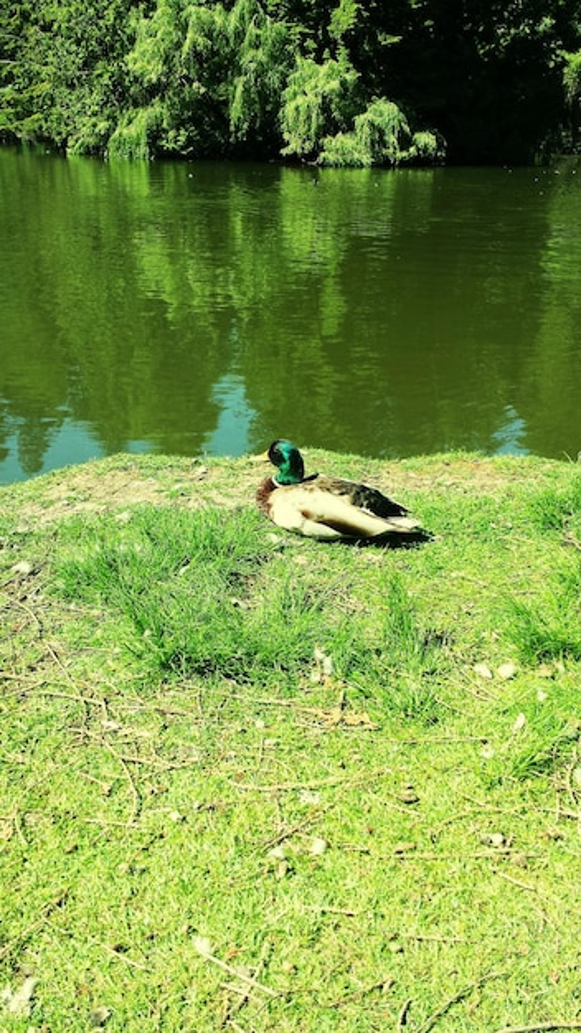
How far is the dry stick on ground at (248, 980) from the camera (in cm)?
231.8
